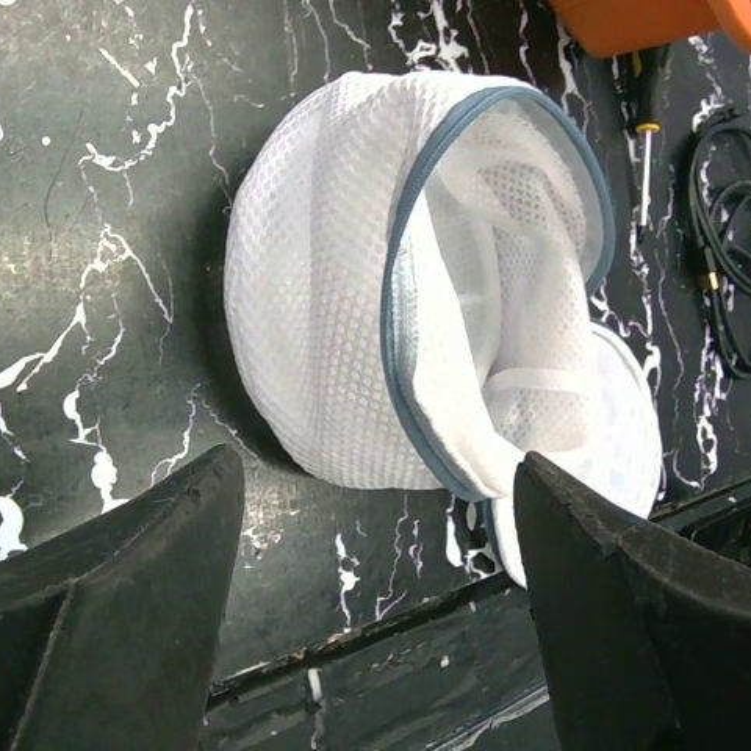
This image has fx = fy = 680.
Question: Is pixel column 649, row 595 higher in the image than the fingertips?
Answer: No.

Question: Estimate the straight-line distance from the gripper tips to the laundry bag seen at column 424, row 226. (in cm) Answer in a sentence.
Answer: The distance from the fingertips to the laundry bag seen at column 424, row 226 is 7.7 centimetres.

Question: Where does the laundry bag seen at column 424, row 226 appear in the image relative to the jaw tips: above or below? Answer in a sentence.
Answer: The laundry bag seen at column 424, row 226 appears above the jaw tips in the image.

